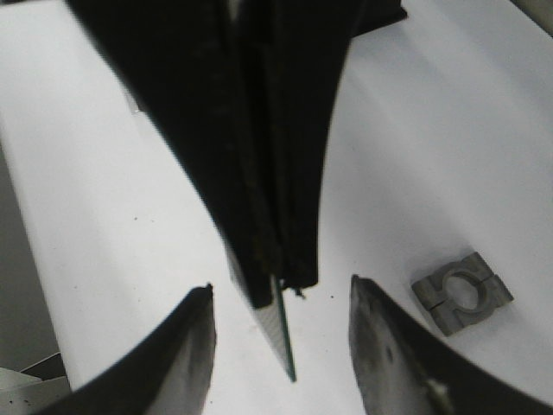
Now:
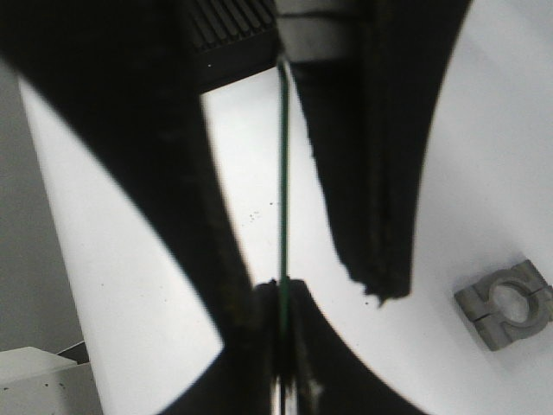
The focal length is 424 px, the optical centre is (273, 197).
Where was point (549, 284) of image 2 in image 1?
[496, 274]
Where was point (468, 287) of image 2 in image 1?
[424, 278]
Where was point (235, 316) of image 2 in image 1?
on the gripper
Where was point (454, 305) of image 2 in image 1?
[412, 295]
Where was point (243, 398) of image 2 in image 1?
on the gripper
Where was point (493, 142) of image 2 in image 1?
[444, 146]
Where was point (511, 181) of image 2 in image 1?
[460, 182]
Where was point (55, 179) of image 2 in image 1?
[25, 184]
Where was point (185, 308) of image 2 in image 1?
[158, 307]
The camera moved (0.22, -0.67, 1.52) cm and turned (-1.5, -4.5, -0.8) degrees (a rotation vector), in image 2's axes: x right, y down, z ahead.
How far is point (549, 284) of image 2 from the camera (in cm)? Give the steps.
In image 1: (496, 274)
Lens distortion: small
Corrected for the turn = (496, 274) rotated by (1.5, 4.5, 0.8) degrees = (538, 269)
Shift in y = 269 - 284 = -15 px
Pixels from centre = 269 - 197 = 72 px
Depth = (focal length × move down - pixels from centre × move ahead) / shift = (424 × (-0.67) - 72 × 1.52) / (-15) = (-284.08 - 109.44) / (-15) = -393.52 / (-15) = 26.2 cm
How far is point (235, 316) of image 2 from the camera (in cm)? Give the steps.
In image 1: it moves with the camera, so can't triangulate
Estimated depth ≈ 8.0 cm
